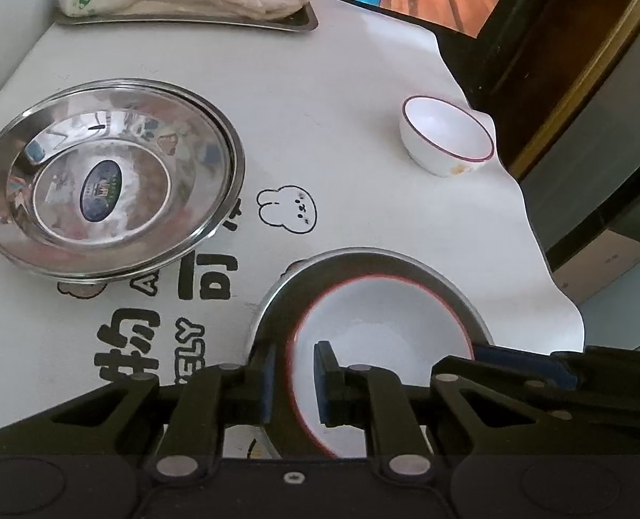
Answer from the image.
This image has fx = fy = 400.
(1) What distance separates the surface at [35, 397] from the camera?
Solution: It's about 14.9 cm away.
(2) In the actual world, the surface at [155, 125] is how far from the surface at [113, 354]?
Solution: I'd say 15.5 cm.
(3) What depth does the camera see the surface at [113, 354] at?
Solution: Close to 17.7 cm.
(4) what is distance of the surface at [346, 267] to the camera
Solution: Maybe 18.0 cm.
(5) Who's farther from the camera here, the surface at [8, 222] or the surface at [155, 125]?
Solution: That would be the surface at [155, 125].
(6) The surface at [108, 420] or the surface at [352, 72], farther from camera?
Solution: The surface at [352, 72] is deeper.
